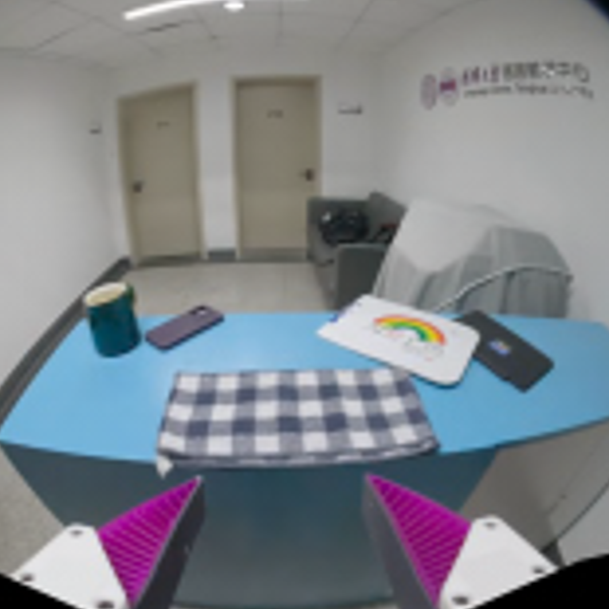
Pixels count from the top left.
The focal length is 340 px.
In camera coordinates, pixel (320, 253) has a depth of 282.3 centimeters.
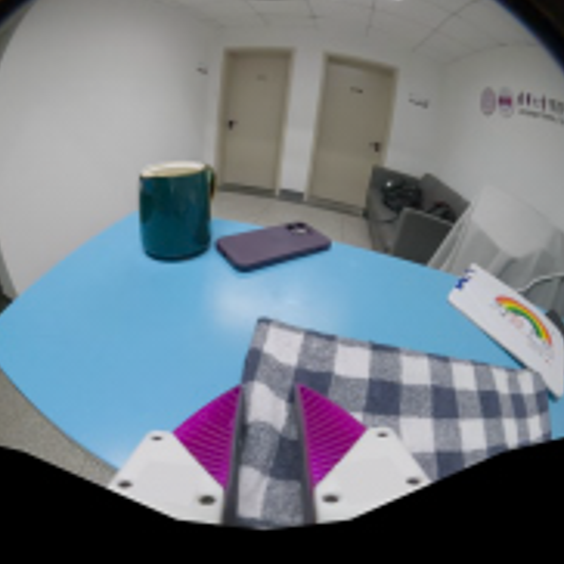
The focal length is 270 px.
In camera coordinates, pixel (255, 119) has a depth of 313.2 centimeters.
